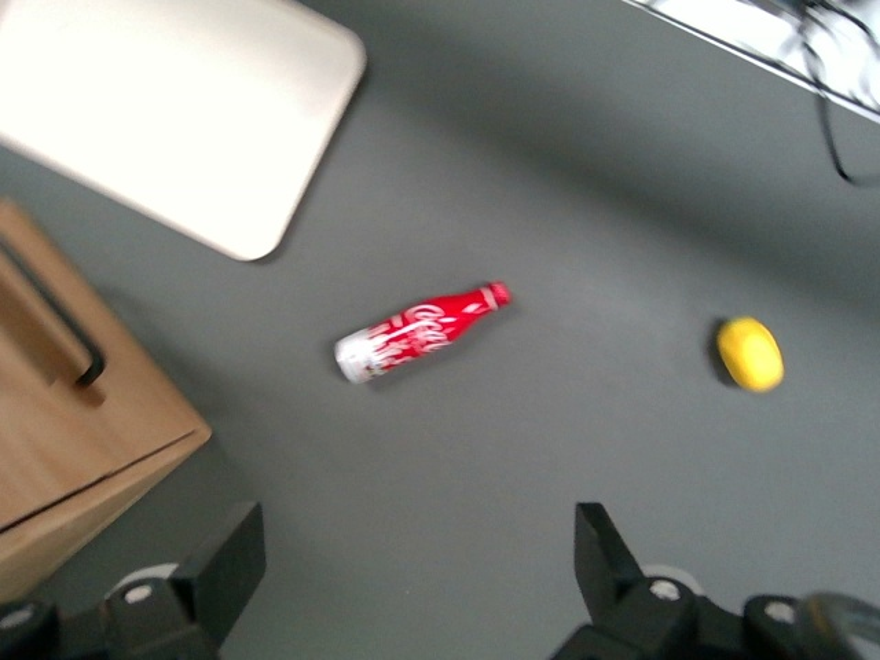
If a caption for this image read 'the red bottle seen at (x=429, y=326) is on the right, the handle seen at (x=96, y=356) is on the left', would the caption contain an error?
No

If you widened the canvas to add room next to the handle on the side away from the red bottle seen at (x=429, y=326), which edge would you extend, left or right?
Left

